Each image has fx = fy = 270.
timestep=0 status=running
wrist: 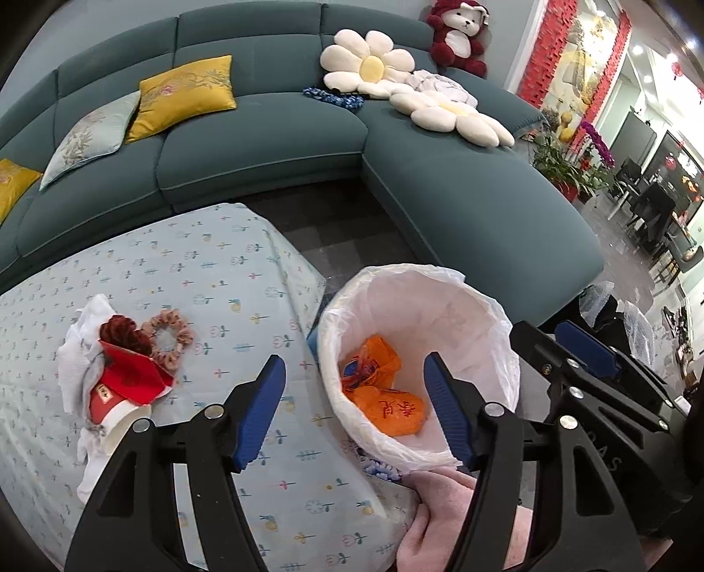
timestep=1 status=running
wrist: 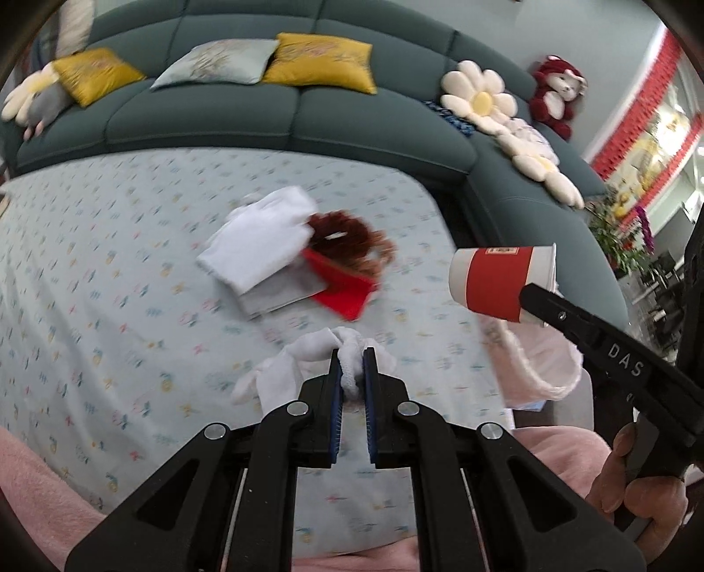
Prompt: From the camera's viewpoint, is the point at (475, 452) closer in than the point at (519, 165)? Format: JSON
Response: {"value": true}

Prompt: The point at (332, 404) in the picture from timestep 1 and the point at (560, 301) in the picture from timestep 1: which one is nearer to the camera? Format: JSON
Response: {"value": "point at (332, 404) in the picture from timestep 1"}

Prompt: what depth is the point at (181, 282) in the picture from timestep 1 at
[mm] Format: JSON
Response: {"value_mm": 265}

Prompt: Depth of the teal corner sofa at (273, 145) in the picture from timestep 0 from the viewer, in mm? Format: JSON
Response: {"value_mm": 712}

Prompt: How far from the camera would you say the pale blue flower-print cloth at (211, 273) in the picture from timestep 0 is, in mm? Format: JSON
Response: {"value_mm": 332}

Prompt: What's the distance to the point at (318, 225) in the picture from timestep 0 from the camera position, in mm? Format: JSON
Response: {"value_mm": 1041}

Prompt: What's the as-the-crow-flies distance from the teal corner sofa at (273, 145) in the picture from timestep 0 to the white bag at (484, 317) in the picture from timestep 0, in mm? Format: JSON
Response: {"value_mm": 726}

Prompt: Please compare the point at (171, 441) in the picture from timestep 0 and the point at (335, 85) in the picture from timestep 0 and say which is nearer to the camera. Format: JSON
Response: {"value": "point at (171, 441) in the picture from timestep 0"}

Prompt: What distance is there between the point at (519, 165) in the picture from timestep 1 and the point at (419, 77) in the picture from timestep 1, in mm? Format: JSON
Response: {"value_mm": 683}

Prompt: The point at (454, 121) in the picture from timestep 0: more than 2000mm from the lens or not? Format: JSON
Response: {"value": false}

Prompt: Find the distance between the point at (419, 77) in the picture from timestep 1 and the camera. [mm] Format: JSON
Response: {"value_mm": 1037}

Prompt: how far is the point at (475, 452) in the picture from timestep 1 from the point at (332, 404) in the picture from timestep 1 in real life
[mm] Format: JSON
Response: {"value_mm": 48}

